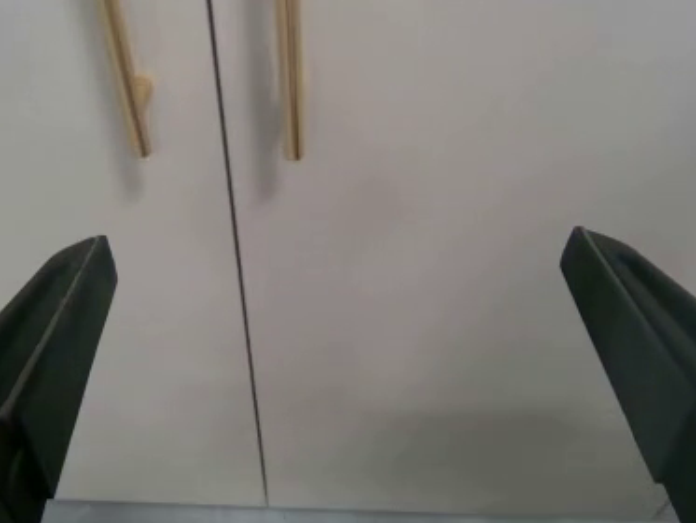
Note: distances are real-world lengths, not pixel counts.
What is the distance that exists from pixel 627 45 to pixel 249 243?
0.221m

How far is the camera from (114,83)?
0.291m

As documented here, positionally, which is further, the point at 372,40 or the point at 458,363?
the point at 458,363

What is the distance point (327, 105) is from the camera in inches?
12.10

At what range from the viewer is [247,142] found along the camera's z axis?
0.319 m

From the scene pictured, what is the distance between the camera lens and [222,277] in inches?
15.23

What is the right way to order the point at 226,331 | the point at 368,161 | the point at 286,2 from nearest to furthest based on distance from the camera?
the point at 286,2, the point at 368,161, the point at 226,331

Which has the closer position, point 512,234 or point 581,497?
point 512,234

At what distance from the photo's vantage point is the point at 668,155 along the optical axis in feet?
1.105

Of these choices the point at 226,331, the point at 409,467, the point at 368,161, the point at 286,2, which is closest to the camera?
the point at 286,2

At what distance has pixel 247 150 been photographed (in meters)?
0.323

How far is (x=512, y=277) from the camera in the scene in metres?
0.395

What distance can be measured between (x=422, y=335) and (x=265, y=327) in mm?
110

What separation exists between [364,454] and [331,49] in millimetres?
377

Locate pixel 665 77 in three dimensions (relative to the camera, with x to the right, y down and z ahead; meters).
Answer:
(0.150, -0.087, 0.305)

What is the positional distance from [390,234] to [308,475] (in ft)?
1.000

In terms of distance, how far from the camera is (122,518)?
0.737 meters

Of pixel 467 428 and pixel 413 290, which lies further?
pixel 467 428

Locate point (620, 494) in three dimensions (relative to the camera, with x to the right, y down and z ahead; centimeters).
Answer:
(26.2, 22.6, 60.6)

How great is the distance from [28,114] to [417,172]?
0.206 meters

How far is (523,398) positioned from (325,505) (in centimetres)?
24.8

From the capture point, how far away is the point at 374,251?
37.6 centimetres

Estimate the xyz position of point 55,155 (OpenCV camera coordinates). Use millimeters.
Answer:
(-160, -58, 321)
